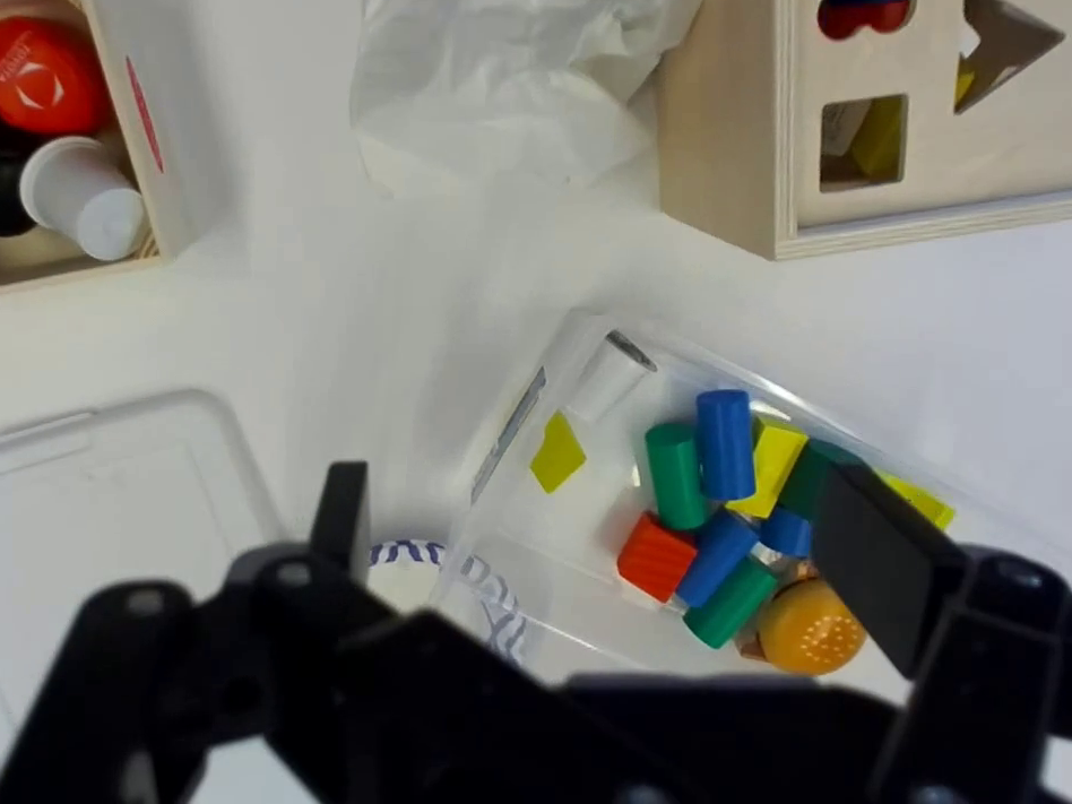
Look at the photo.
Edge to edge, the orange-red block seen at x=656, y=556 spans 4.1 centimeters.
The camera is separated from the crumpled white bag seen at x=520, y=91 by 38.8 centimeters.
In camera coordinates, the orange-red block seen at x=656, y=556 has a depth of 51.2 centimeters.
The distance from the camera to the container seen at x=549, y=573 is 54.1 centimeters.
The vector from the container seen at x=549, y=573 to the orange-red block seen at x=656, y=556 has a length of 7.1 centimeters.
